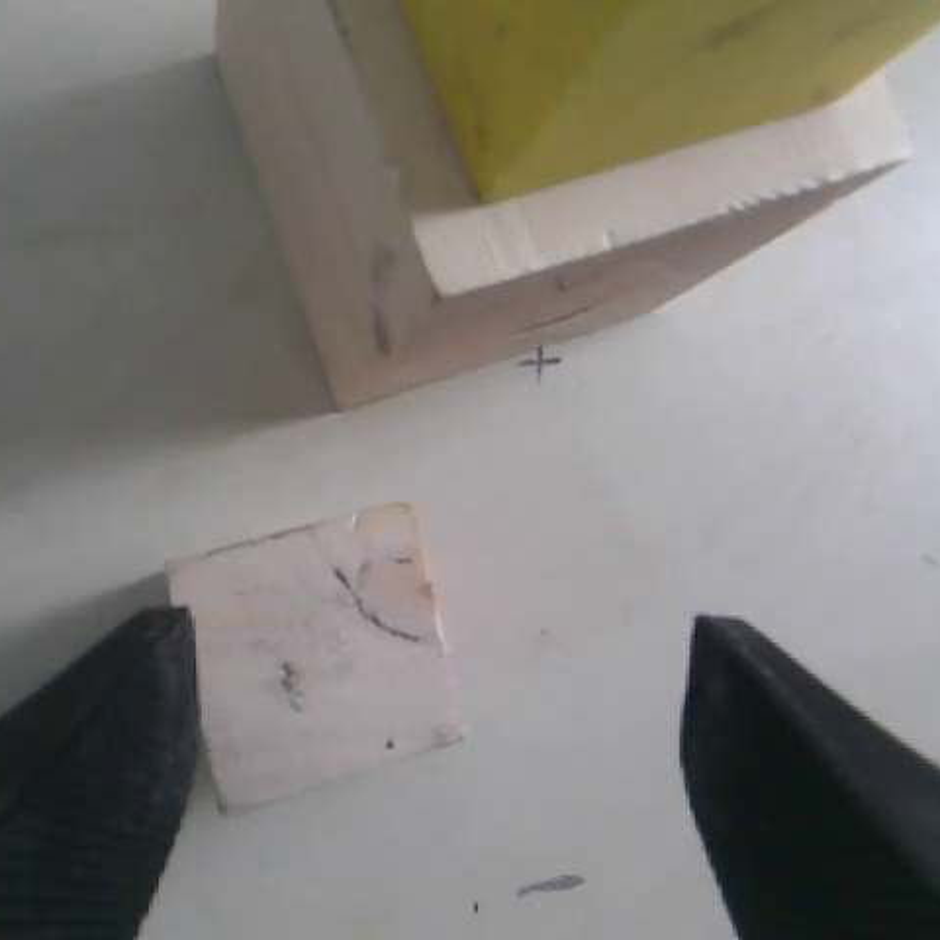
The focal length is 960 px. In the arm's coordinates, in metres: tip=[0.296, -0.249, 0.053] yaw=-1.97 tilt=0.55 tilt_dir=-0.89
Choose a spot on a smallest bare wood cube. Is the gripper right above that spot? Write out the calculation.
Smallest bare wood cube: at (326, 684)
Going straight down, the gripper lands at: (392, 652)
Gap right in the picture: about -0.010 m
Gap up in the picture: about -0.004 m
Picture right, in the arm's axes = (cos(yaw), sin(yaw)) = (cos(-1.97), sin(-1.97)) = (-0.389, -0.921)
Picture up, in the arm's axes = (-sin(yaw), cos(yaw)) = (0.921, -0.389)
Move = gap right * picture right + gap up * picture up = -0.010 * (-0.389, -0.921) + (-0.004) * (0.921, -0.389) = (0.000, 0.011) m
Target = tip + move = (0.296, -0.249) + (0.000, 0.011) = (0.296, -0.238) m
Distance to move = sqrt(0.000^2 + 0.011^2) = 0.011 m
Lined up (within 0.02 m)? 0.011 < 0.02, so yes
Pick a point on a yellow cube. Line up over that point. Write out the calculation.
Yellow cube: at (557, 89)
Going straight down, the gripper lands at: (392, 652)
Gap right in the picture: about 0.002 m
Gap up in the picture: about 0.064 m
Picture right, in the arm's axes = (cos(yaw), sin(yaw)) = (cos(-1.97), sin(-1.97)) = (-0.389, -0.921)
Picture up, in the arm's axes = (-sin(yaw), cos(yaw)) = (0.921, -0.389)
Move = gap right * picture right + gap up * picture up = 0.002 * (-0.389, -0.921) + 0.064 * (0.921, -0.389) = (0.058, -0.027) m
Target = tip + move = (0.296, -0.249) + (0.058, -0.027) = (0.354, -0.276) m
Distance to move = sqrt(0.058^2 + (-0.027)^2) = 0.064 m
Lined up before the move (within 0.02 m)? 0.064 >= 0.02, so no
